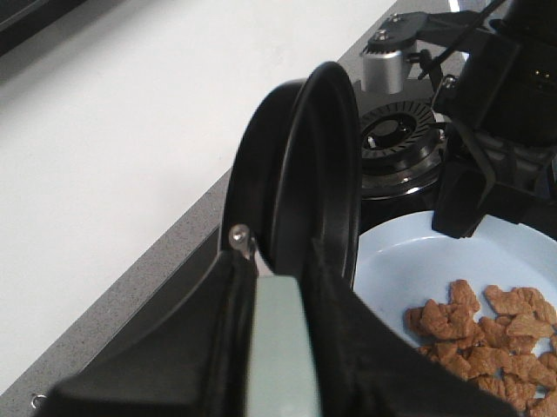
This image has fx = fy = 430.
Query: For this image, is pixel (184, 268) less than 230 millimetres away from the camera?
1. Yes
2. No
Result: 2.
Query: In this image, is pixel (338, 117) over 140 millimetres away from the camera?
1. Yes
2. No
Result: 1.
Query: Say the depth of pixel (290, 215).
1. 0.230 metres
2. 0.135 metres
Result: 1.
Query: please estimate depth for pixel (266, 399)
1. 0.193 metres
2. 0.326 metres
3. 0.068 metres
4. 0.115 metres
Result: 3.
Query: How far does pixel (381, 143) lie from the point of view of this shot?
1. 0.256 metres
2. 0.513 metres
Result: 2.
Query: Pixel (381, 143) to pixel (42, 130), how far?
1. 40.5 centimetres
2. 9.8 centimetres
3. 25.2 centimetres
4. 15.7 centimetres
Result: 1.
